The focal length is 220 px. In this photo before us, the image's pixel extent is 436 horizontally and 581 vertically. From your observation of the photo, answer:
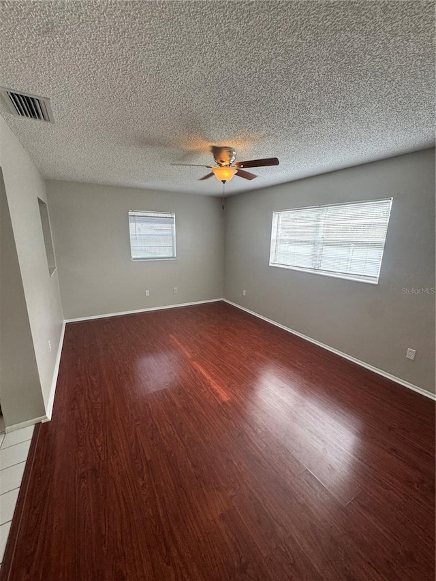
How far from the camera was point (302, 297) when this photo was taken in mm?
3525

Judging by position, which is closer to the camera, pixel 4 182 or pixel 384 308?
pixel 4 182

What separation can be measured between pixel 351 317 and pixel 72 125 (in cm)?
349

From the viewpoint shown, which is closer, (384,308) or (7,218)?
(7,218)

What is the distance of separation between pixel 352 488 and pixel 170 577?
1162 mm

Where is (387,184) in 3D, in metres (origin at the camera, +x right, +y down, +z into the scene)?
(1.85, -1.15, 2.42)

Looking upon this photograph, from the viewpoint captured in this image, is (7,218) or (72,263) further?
(72,263)

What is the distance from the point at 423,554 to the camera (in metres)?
1.13

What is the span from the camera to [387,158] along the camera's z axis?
2.40 m

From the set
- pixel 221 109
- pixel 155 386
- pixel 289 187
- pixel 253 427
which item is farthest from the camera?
pixel 289 187

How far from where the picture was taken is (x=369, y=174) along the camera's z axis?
2.57 meters

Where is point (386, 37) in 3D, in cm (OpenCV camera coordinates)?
(71, -106, 94)

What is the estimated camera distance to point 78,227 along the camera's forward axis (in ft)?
12.5

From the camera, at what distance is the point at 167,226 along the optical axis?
4617 mm

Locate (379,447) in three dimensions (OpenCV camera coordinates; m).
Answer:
(1.25, 1.21, 1.72)

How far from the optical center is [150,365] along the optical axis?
276cm

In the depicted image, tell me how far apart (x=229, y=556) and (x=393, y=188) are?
10.8 feet

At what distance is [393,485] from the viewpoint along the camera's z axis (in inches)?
57.3

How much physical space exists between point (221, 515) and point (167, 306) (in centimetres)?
392

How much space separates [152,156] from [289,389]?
2.91 metres

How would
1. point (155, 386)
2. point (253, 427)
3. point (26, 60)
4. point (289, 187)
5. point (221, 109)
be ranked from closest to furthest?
point (26, 60), point (221, 109), point (253, 427), point (155, 386), point (289, 187)

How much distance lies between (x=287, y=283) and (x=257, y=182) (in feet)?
5.59

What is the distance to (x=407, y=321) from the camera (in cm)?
238
